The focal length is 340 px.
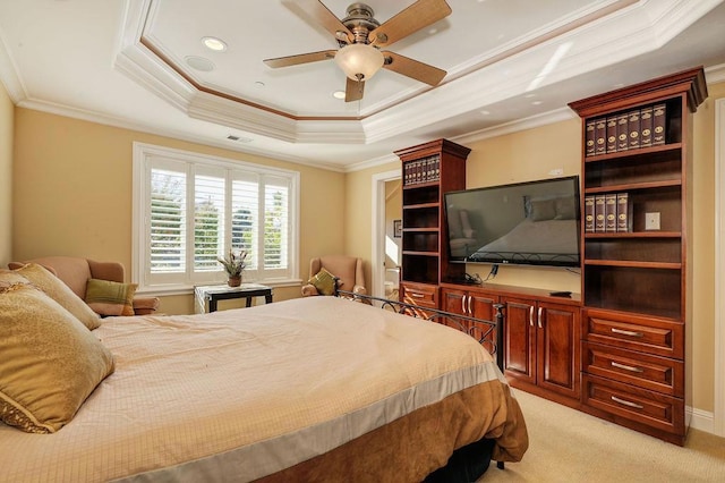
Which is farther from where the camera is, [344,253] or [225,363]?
[344,253]

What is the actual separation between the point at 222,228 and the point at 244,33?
8.42ft

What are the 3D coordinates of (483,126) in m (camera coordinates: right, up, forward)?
(1.31, 1.25, 3.71)

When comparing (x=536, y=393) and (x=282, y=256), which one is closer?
(x=536, y=393)

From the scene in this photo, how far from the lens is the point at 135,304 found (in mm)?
3268

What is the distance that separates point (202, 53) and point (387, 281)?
4.80m

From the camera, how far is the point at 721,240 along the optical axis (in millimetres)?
2469

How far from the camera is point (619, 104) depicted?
103 inches

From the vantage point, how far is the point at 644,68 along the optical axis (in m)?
2.48

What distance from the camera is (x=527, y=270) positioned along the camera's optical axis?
11.6 ft

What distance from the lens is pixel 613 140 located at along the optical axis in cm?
272

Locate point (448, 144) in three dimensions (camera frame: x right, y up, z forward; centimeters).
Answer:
(97, 109, 385)

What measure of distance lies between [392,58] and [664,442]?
323 cm

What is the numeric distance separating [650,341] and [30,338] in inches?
133

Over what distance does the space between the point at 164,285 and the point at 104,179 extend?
4.32 feet

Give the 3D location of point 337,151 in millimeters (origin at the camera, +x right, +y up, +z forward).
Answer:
(-360, 1272, 4816)

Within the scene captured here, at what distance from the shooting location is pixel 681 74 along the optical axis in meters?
2.29

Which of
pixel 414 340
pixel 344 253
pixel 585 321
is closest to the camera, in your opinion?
pixel 414 340

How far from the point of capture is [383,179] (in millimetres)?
5230

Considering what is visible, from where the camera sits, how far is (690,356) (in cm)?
256

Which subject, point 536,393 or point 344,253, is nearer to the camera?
point 536,393

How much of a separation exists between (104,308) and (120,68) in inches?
81.9

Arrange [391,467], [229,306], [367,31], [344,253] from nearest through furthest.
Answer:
[391,467] < [367,31] < [229,306] < [344,253]
